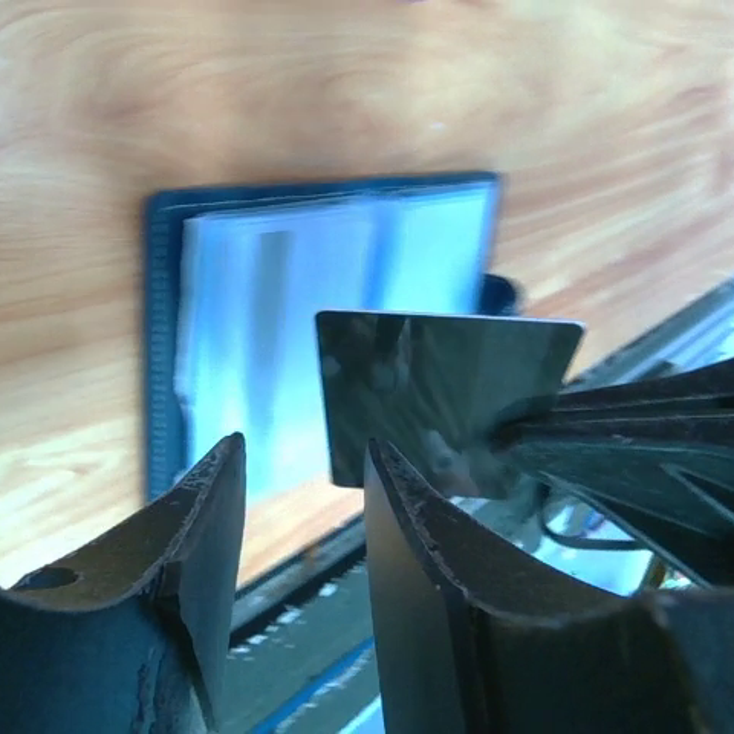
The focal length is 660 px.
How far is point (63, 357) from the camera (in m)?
0.162
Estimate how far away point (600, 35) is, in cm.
28.1
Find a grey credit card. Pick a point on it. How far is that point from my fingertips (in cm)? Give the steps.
Where the fingertips would meet: pixel (304, 451), depth ≈ 14.9 cm
Grey credit card: pixel (425, 375), depth ≈ 15.5 cm
Forward = object depth − fingertip depth = 15.5 − 14.9 = 0.6 cm
Right of the fingertips ≈ 2.8 cm
Down from the fingertips ≈ -1.7 cm
Total distance = √(forward² + right² + down²) = √(0.6² + 2.8² + (-1.7)²) = 3.3 cm
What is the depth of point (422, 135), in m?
0.225
